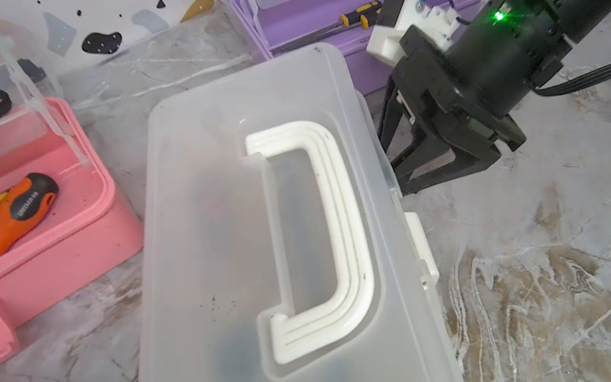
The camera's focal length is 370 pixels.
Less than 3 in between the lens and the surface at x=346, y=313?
no
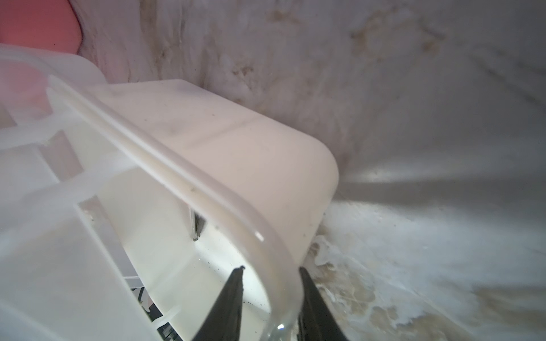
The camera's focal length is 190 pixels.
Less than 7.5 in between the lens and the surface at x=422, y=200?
yes
